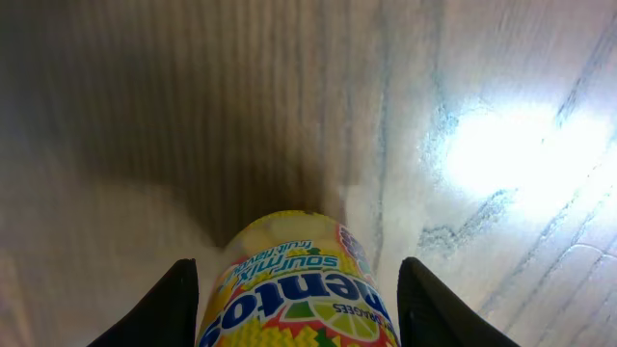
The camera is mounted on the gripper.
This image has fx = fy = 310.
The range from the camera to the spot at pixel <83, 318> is 16 cm.
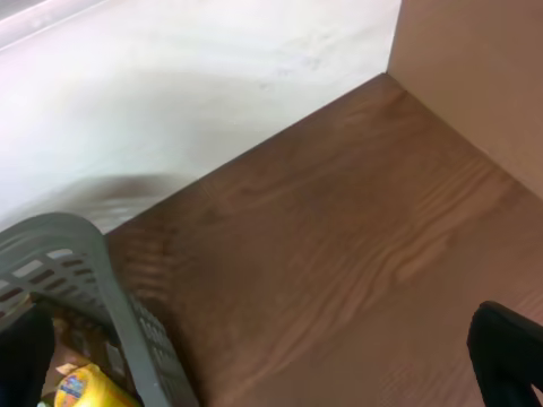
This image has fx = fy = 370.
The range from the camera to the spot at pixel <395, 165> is 65 cm.
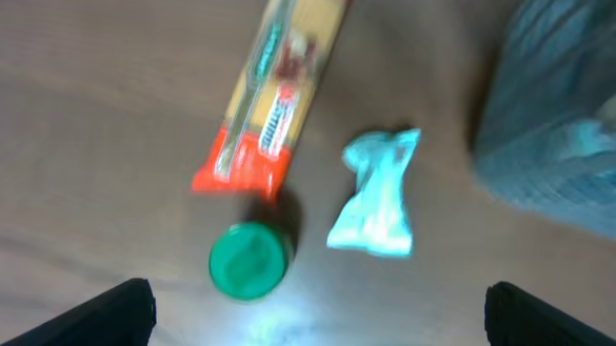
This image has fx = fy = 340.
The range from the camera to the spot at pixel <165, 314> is 37 cm.
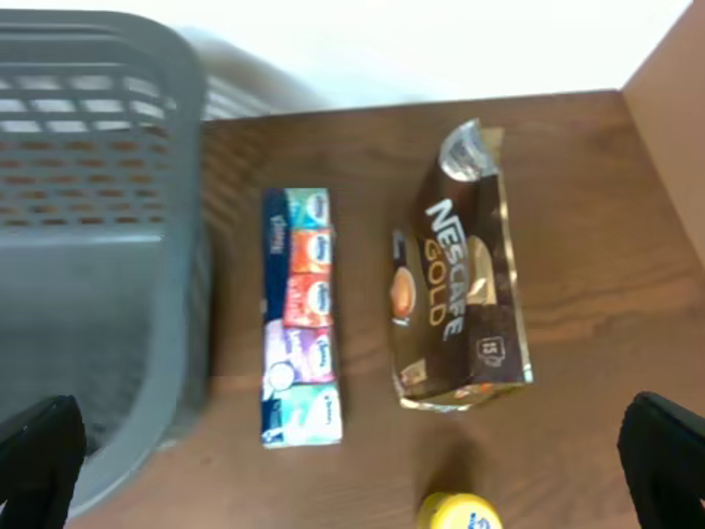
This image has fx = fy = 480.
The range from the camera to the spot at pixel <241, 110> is 63 cm.
